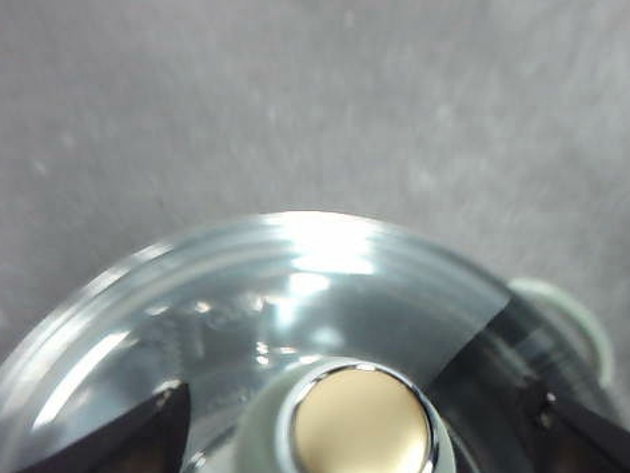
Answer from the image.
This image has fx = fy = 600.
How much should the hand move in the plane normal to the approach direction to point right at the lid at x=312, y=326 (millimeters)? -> left 19, down 49
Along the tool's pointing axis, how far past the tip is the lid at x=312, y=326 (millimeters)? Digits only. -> 143
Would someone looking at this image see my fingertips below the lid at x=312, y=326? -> yes
